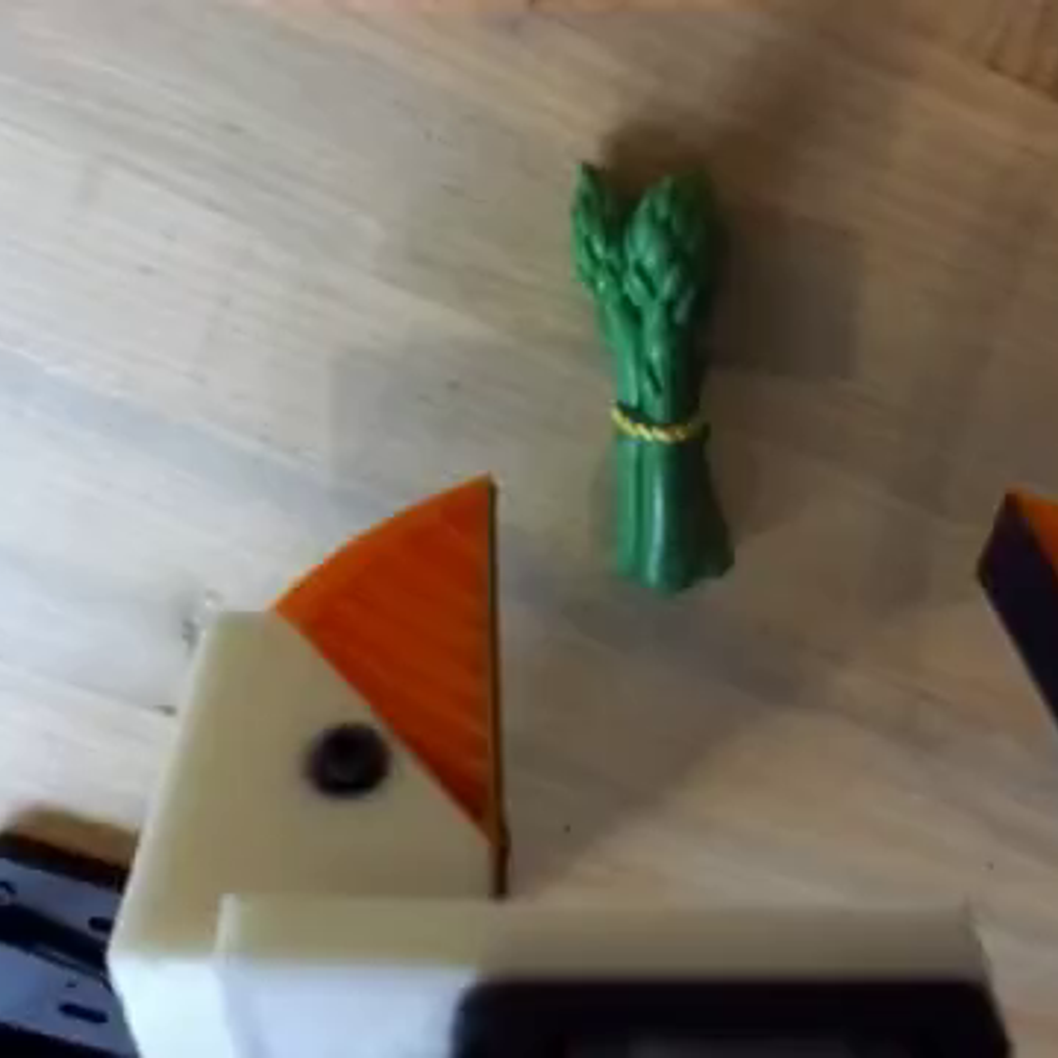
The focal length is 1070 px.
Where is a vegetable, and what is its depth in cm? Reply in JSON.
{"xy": [650, 377], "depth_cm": 23.1}
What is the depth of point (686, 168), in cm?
24.1
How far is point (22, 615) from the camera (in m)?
0.28
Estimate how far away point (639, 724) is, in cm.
28.9
